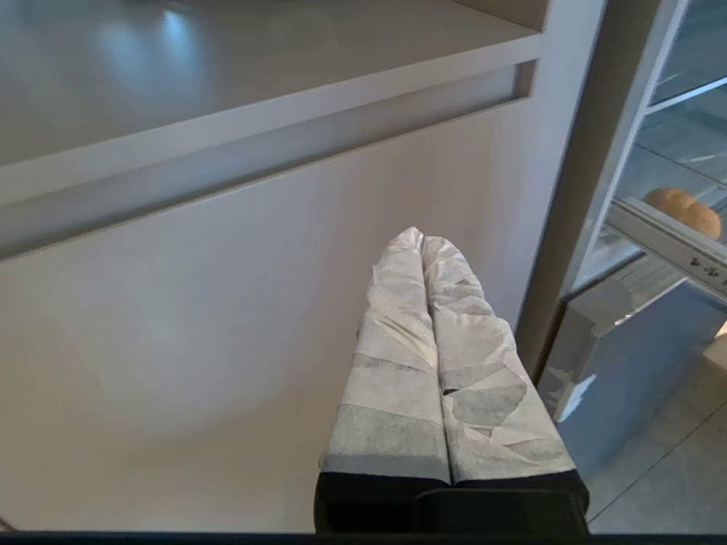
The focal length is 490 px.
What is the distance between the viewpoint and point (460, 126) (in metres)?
0.38

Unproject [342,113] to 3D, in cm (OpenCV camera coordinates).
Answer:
(-1.3, -10.3, 32.4)

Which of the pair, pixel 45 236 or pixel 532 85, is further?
pixel 532 85

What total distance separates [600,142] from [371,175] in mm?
272

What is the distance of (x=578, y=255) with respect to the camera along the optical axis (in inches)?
23.23

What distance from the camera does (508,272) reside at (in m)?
0.55

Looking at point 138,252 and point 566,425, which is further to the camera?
point 566,425

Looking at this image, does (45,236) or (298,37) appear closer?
(45,236)

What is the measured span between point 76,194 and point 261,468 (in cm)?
34.5

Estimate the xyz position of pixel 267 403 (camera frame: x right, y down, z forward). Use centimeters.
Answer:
(-8.5, 11.9, 44.7)

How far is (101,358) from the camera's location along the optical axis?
0.33m

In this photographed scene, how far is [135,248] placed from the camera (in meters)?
0.29

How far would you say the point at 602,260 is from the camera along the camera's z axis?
2.080ft

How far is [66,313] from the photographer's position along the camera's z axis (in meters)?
0.30

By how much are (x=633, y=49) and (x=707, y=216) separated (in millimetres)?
248

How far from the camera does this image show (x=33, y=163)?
0.801 ft

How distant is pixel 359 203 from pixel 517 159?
0.17 m

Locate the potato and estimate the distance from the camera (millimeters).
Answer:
(681, 211), 566 millimeters
